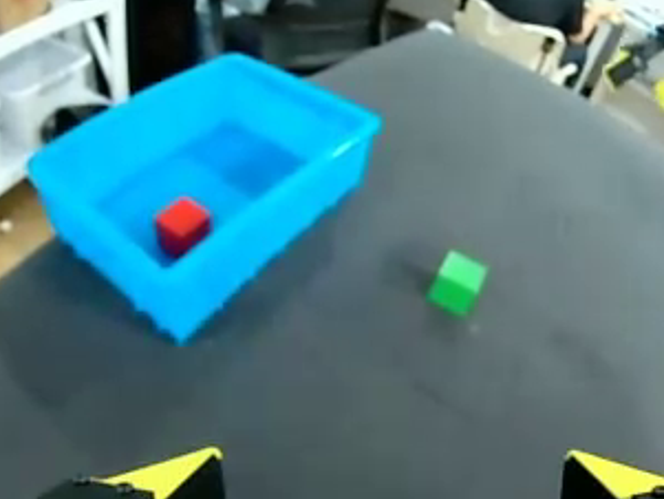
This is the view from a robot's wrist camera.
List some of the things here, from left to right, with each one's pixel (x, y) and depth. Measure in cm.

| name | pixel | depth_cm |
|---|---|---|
| red cube | [184, 224] | 29.3 |
| blue plastic bin | [268, 151] | 40.8 |
| green cube | [455, 288] | 33.0 |

